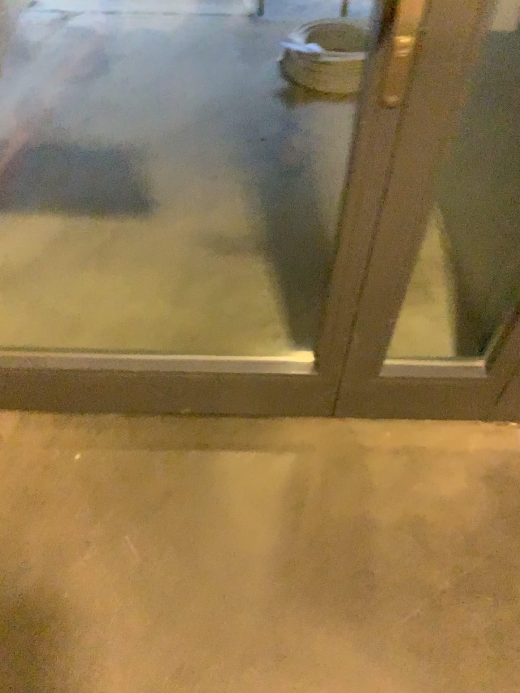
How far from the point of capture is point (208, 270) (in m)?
1.91

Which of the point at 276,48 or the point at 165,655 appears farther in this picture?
the point at 276,48

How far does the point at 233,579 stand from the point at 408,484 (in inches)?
19.2

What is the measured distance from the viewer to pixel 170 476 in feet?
4.71

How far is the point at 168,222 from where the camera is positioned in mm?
2059

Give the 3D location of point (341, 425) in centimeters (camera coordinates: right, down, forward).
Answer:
(22, 23, 154)

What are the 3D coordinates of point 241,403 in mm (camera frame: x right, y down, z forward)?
(-46, 166, 1515)

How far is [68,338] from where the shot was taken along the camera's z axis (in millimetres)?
1695

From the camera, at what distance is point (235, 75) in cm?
272

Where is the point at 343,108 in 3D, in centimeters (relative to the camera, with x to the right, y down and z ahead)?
(37, -102, 257)

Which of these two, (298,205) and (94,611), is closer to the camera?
(94,611)

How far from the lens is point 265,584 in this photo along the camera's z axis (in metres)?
1.28

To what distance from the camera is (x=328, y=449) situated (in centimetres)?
150

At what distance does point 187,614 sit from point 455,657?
56cm

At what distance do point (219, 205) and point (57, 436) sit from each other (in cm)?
103

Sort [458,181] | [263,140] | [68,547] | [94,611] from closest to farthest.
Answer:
[94,611] → [68,547] → [458,181] → [263,140]

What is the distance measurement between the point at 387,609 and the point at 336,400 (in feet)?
1.62

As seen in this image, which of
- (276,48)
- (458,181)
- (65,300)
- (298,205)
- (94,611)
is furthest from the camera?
(276,48)

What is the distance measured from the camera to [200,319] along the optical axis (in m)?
1.77

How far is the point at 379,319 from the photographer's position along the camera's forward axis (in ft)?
4.11

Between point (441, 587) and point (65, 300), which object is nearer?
point (441, 587)

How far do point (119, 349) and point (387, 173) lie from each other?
3.22ft

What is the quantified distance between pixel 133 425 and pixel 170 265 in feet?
2.00
